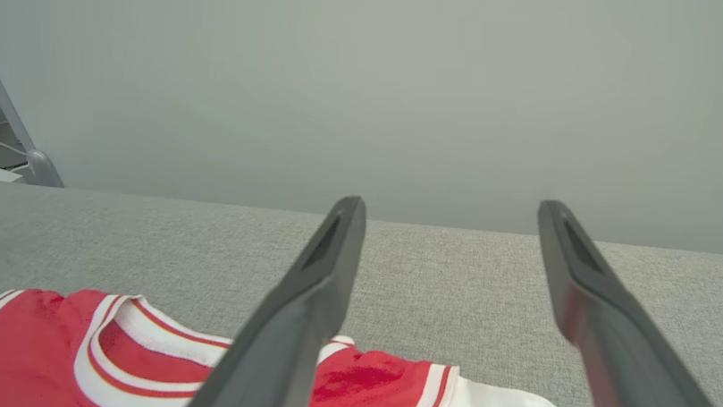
- Report the depth value at the spot at [29, 385]. Give it in cm.
= 26.6
- Report the depth value at the spot at [467, 290]. Give it in cm.
= 31.2
- Report the depth value at the spot at [690, 17]. Give it in cm.
= 35.2
- Report the depth value at the spot at [133, 280]. Give it in cm.
= 34.6
- Report the depth value at the spot at [516, 104]. Give it in cm.
= 46.4
- Report the depth value at the spot at [48, 396]. Give it in cm.
= 26.0
- What's the camera's distance to the spot at [419, 236] (cm)?
= 37.8
